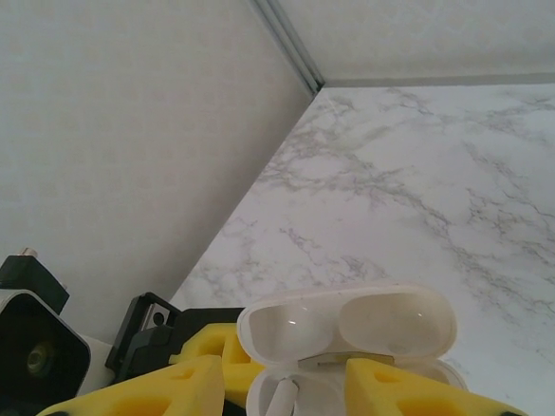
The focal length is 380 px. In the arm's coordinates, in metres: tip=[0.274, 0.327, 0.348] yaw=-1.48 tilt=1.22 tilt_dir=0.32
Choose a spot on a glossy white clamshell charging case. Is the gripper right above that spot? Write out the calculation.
Glossy white clamshell charging case: pixel (345, 327)
Going straight down, the gripper lands at: (322, 395)
Error right in the picture ~ 0.013 m
Error up in the picture ~ 0.013 m
Picture right, in the arm's axes = (cos(yaw), sin(yaw)) = (cos(-1.48), sin(-1.48)) = (0.091, -0.996)
Picture up, in the arm's axes = (-sin(yaw), cos(yaw)) = (0.996, 0.091)
Move = error right * picture right + error up * picture up = 0.013 * (0.091, -0.996) + 0.013 * (0.996, 0.091) = (0.014, -0.012) m
New position = tip + move = (0.274, 0.327) + (0.014, -0.012) = (0.288, 0.315) m
Distance to move = sqrt(0.014**2 + (-0.012)**2) = 0.018 m
Lined up (within 0.02 m)? 0.018 < 0.02, so yes
